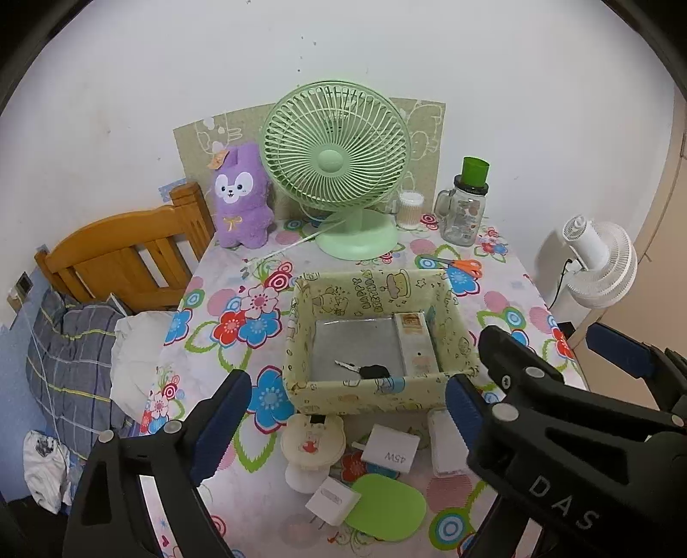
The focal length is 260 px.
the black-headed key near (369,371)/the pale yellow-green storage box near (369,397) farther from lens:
black-headed key
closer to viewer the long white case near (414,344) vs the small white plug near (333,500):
small white plug
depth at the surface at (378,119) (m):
0.278
